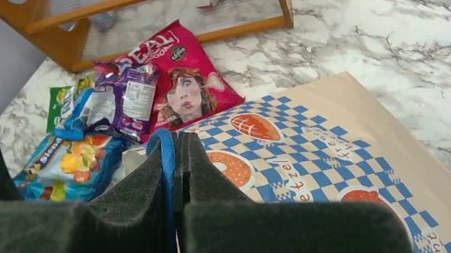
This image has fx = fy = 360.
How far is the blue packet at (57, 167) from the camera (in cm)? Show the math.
True span ≈ 16.5 cm
Edges: (25, 167), (117, 167)
Apparent span = 117 − 25 = 92 px
Depth = focal length × true span / apparent span = 360 × 16.5 / 92 = 64.6 cm
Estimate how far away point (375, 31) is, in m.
0.58
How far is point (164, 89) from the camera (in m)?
0.61
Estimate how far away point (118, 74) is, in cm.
61.4
